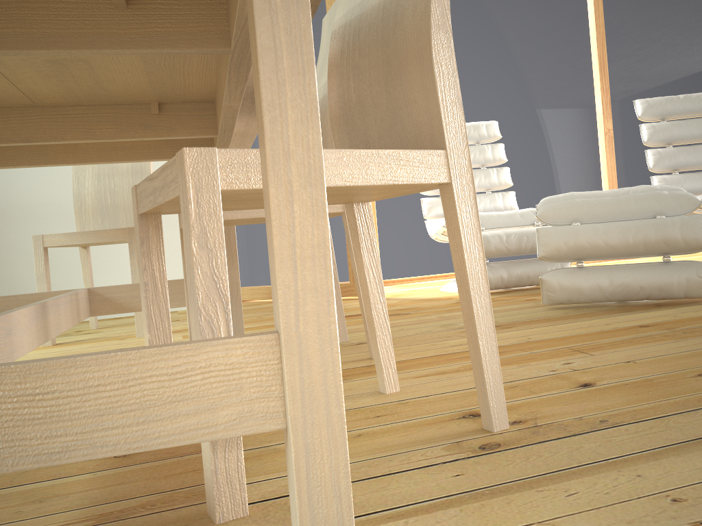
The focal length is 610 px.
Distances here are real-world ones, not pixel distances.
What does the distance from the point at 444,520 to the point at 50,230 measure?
310cm

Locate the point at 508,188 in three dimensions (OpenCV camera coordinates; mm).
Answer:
(1087, -388, 4199)

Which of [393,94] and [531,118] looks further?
[531,118]

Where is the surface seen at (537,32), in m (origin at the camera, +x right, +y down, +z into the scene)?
(1.31, -1.50, 4.29)

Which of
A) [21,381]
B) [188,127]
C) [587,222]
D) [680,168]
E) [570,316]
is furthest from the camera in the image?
[680,168]

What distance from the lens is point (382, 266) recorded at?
393 cm

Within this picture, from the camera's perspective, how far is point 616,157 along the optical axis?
4.47 m

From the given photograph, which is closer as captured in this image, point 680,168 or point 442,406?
point 442,406

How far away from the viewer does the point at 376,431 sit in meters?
0.99

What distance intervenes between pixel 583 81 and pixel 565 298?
276 cm

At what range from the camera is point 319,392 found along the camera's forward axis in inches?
22.4

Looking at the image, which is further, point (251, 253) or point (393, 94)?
point (251, 253)

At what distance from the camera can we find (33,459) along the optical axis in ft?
1.72

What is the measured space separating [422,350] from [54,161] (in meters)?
1.27

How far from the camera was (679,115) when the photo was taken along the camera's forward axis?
338cm

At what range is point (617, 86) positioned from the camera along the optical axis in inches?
176

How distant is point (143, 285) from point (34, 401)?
51 centimetres

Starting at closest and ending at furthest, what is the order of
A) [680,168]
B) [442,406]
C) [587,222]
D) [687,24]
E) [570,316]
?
[442,406] → [570,316] → [587,222] → [680,168] → [687,24]

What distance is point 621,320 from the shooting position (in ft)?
6.09

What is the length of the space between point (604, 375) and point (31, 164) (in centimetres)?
172

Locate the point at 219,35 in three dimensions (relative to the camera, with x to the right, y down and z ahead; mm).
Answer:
(-205, -326, 945)

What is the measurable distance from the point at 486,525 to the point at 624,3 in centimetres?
478

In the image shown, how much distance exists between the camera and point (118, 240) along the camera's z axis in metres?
2.39
